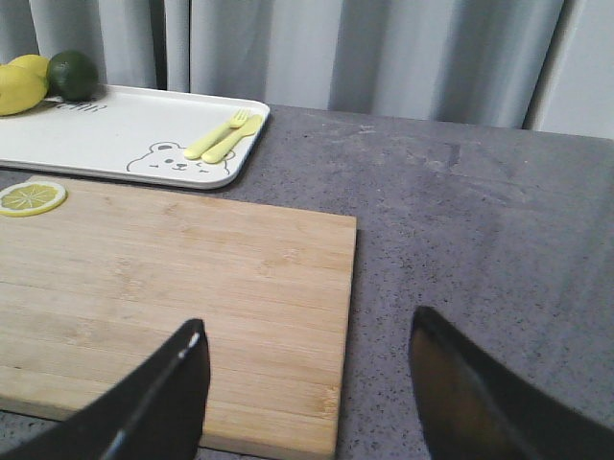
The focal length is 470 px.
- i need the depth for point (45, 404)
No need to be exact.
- 26 centimeters
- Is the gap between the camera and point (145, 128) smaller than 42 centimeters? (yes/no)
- no
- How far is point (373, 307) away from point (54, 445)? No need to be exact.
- 31 centimeters
